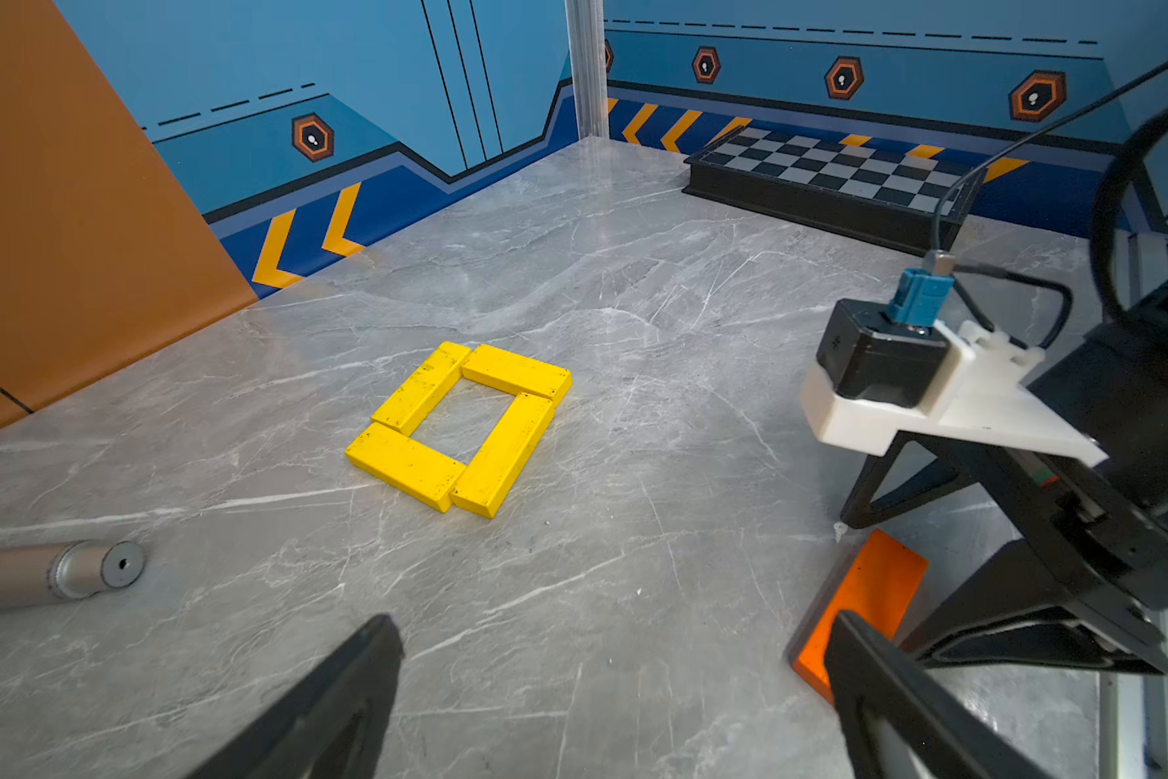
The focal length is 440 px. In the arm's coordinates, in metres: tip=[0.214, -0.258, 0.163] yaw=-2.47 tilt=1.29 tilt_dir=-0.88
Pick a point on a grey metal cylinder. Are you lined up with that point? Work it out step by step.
Grey metal cylinder: at (115, 564)
Spot straight below the gripper: (629, 769)
Gap right in the picture ~ -0.302 m
Gap up in the picture ~ 0.087 m
Picture right, in the arm's axes = (cos(yaw), sin(yaw)) = (cos(-2.47), sin(-2.47)) = (-0.783, -0.622)
Picture up, in the arm's axes = (-sin(yaw), cos(yaw)) = (0.622, -0.783)
Move = gap right * picture right + gap up * picture up = -0.302 * (-0.783, -0.622) + 0.087 * (0.622, -0.783) = (0.291, 0.120) m
Target = tip + move = (0.214, -0.258) + (0.291, 0.120) = (0.505, -0.138) m
Length of the move = sqrt(0.291**2 + 0.120**2) = 0.315 m
Lined up (within 0.02 m)? 0.315 >= 0.02, so no
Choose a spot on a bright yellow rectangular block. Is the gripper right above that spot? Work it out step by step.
Bright yellow rectangular block: at (400, 460)
Spot straight below the gripper: (629, 769)
Gap right in the picture ~ -0.156 m
Gap up in the picture ~ 0.154 m
Picture right, in the arm's axes = (cos(yaw), sin(yaw)) = (cos(-2.47), sin(-2.47)) = (-0.783, -0.622)
Picture up, in the arm's axes = (-sin(yaw), cos(yaw)) = (0.622, -0.783)
Move = gap right * picture right + gap up * picture up = -0.156 * (-0.783, -0.622) + 0.154 * (0.622, -0.783) = (0.218, -0.024) m
Target = tip + move = (0.214, -0.258) + (0.218, -0.024) = (0.432, -0.282) m
Length of the move = sqrt(0.218**2 + (-0.024)**2) = 0.219 m
Lined up (within 0.02 m)? 0.219 >= 0.02, so no
